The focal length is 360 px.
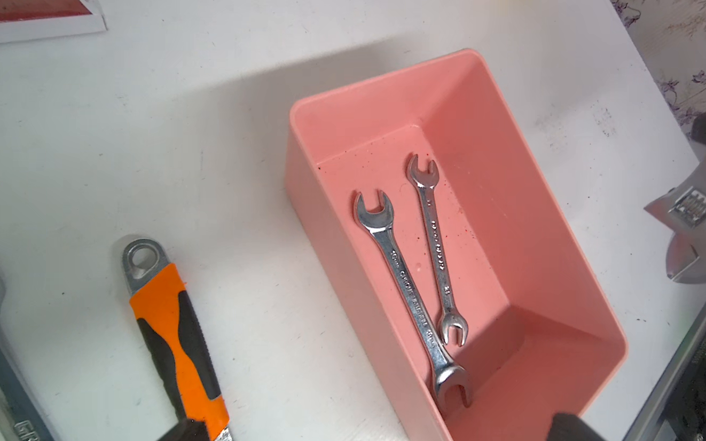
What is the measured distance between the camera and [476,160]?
28.5 centimetres

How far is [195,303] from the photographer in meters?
0.232

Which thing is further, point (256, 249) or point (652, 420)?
point (652, 420)

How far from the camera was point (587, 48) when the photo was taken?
45.6cm

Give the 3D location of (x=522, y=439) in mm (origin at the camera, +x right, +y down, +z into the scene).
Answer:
(106, 128, 213)

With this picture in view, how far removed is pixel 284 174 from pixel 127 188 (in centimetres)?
9.7

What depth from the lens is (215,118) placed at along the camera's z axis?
0.267 metres

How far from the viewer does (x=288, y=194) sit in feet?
0.880

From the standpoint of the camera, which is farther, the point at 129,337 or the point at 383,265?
the point at 383,265

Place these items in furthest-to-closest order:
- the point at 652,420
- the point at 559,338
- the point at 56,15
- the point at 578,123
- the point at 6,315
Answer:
the point at 578,123, the point at 652,420, the point at 559,338, the point at 56,15, the point at 6,315

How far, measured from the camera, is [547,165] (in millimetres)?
376

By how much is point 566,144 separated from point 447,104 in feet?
0.650

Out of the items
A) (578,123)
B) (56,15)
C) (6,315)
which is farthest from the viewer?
(578,123)

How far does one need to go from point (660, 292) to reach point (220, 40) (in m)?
0.515

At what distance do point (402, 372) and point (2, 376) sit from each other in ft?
0.669

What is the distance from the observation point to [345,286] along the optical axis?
233mm

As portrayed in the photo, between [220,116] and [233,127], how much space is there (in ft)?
0.037

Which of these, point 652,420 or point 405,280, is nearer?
point 405,280

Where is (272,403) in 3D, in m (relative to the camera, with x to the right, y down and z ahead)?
(-0.050, 0.110, 0.232)

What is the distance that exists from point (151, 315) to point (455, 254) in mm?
223

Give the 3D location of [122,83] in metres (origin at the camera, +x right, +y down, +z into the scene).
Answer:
(-0.150, -0.084, 0.252)

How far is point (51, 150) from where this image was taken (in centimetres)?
22.9

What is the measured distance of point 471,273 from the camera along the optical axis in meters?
0.306
